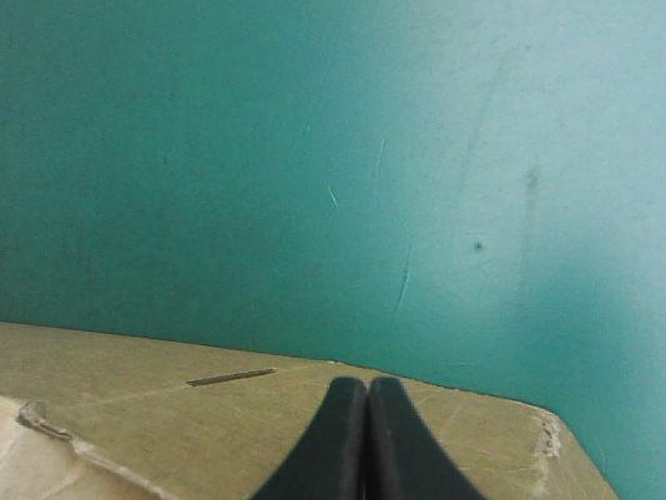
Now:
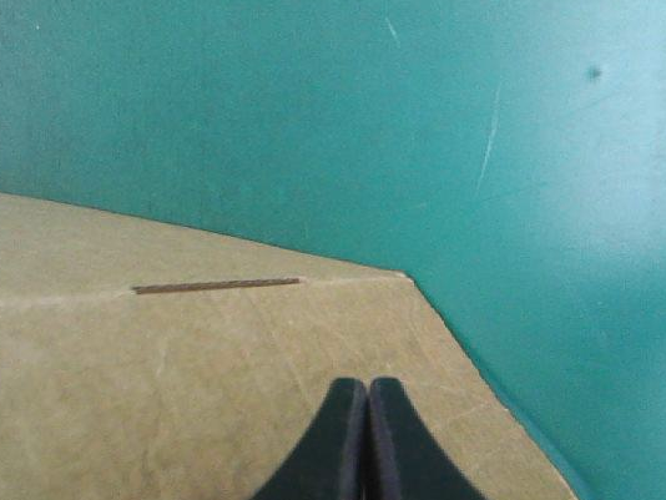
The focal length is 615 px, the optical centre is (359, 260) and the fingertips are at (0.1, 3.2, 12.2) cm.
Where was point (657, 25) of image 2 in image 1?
[518, 220]
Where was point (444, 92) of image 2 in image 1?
[371, 245]
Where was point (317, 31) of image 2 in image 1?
[268, 188]
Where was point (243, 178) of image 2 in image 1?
[193, 297]
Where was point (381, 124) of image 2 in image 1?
[319, 262]
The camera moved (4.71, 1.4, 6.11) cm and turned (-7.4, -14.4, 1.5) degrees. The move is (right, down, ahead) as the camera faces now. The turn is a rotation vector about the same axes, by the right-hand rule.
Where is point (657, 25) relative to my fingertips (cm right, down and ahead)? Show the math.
Match in image 1: (518, 220)
Lens distortion: small
With the camera's turn undone = (518, 220) rotated by (7.4, 14.4, -1.5) degrees = (701, 123)
Shift in y = 123 - 25 = 98 px
Pixels from centre = 123 - 260 = -137 px
Depth = (focal length * move down - pixels from centre * move ahead) / shift = (615 * 1.4 - (-137) * 6.11) / 98 = (861 - (-837.07)) / 98 = 1698.07 / 98 = 17.3 cm
Right of the camera = (x - centre x) * depth / focal length = (657 - 359) * 17.3 / 615 = 8.4 cm
Down from the camera = (y - centre y) * depth / focal length = (25 - 260) * 17.3 / 615 = -6.6 cm
Offset = (right, down, depth) - fingertips = (8.4, -6.6, 17.3) - (0.1, 3.2, 12.2) = (8.3, -9.8, 5.1) cm
If I closed now, would that point be between the fingertips? no
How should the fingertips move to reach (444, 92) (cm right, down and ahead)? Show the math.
Match in image 1: (371, 245)
Lens distortion: small
With the camera's turn undone = (371, 245) rotated by (7.4, 14.4, -1.5) degrees = (530, 160)
Shift in x = 530 - 444 = 86 px
Pixels from centre = 530 - 359 = 171 px
Depth = (focal length * move right - pixels from centre * move ahead) / shift = (615 * 4.71 - 171 * 6.11) / 86 = (2896.65 - 1044.81) / 86 = 1851.84 / 86 = 21.5 cm
Right of the camera = (x - centre x) * depth / focal length = (444 - 359) * 21.5 / 615 = 3.0 cm
Down from the camera = (y - centre y) * depth / focal length = (92 - 260) * 21.5 / 615 = -5.9 cm
Offset = (right, down, depth) - fingertips = (3.0, -5.9, 21.5) - (0.1, 3.2, 12.2) = (2.9, -9.1, 9.3) cm
If I closed now, would that point be between the fingertips? no
